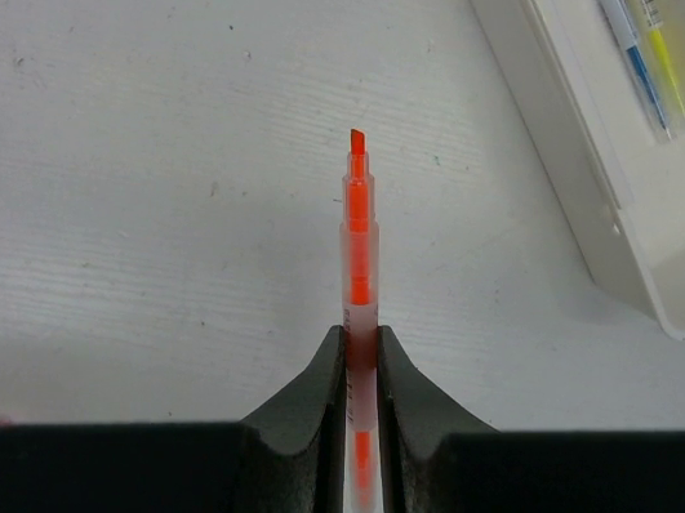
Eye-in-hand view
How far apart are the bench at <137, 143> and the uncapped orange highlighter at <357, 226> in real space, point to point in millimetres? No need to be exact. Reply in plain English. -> The real-world distance between the bench at <137, 143> and the uncapped orange highlighter at <357, 226> is approximately 158 mm.
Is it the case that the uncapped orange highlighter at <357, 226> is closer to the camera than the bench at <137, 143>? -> Yes.
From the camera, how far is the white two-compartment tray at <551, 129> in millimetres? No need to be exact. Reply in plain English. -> The photo places the white two-compartment tray at <551, 129> at a depth of 232 mm.
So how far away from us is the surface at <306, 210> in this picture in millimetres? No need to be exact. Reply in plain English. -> The photo places the surface at <306, 210> at a depth of 255 mm.
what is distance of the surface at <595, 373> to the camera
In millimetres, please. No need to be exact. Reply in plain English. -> The camera's distance to the surface at <595, 373> comes out to 282 mm.
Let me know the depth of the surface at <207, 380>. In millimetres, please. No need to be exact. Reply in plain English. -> Measured from the camera, the surface at <207, 380> is 263 mm away.
